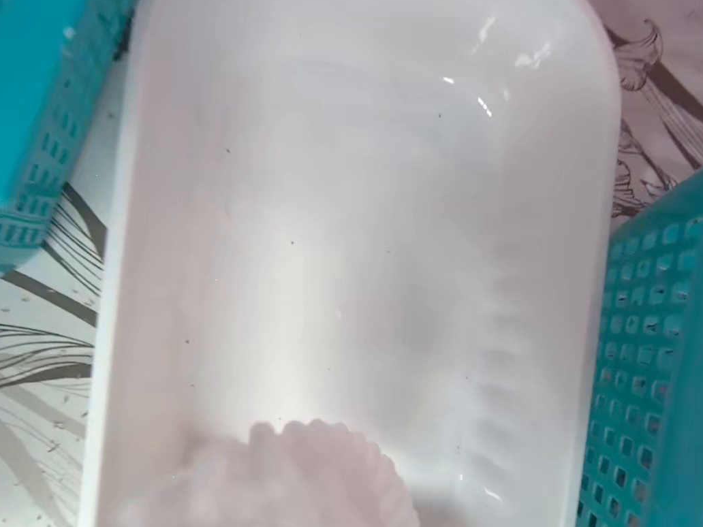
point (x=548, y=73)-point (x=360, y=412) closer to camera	point (x=548, y=73)
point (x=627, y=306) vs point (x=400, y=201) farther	point (x=400, y=201)
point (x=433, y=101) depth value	22.1cm
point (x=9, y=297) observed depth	19.6cm
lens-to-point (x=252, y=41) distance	19.9cm
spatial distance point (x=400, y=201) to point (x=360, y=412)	9.5cm
